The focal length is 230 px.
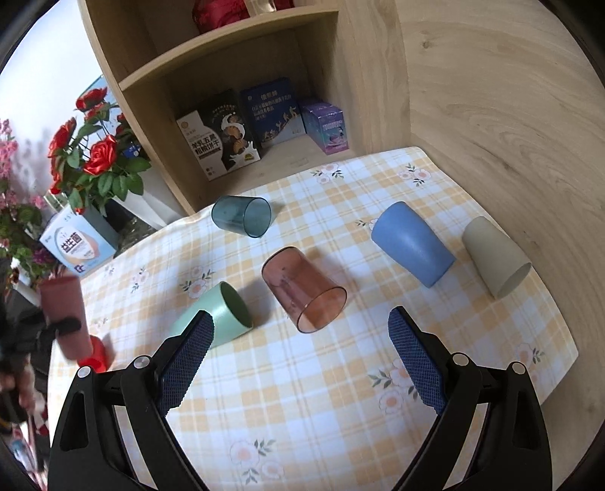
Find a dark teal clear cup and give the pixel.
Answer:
(242, 214)

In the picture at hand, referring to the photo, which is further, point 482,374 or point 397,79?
point 397,79

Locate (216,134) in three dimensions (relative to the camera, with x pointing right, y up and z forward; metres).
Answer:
(-0.224, 0.318, 0.554)

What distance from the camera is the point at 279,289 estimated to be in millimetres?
269

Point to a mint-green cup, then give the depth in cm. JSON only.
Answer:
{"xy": [219, 317], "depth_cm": 25.0}

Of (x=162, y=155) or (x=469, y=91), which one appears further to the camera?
(x=162, y=155)

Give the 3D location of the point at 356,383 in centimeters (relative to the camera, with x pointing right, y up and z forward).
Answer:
(6.4, -14.7, 22.4)

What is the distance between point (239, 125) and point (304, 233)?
0.395 metres

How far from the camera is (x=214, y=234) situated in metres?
0.445

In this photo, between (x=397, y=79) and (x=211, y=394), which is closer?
(x=211, y=394)

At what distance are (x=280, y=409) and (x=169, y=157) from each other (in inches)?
19.60

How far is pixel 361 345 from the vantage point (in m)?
0.251

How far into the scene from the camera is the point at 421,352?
75 mm

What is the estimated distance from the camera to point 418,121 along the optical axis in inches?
16.05

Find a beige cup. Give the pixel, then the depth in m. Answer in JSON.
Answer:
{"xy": [493, 255], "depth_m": 0.215}

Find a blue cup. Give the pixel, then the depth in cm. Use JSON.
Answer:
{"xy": [410, 243], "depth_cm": 26.2}

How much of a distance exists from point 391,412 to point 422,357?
0.607 feet

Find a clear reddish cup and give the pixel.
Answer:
[303,289]

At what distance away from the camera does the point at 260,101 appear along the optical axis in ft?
1.883

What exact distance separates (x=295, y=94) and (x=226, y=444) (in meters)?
0.808

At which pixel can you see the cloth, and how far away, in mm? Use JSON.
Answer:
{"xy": [321, 396], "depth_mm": 225}

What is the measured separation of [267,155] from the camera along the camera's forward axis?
25.70 inches

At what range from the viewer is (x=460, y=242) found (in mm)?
297
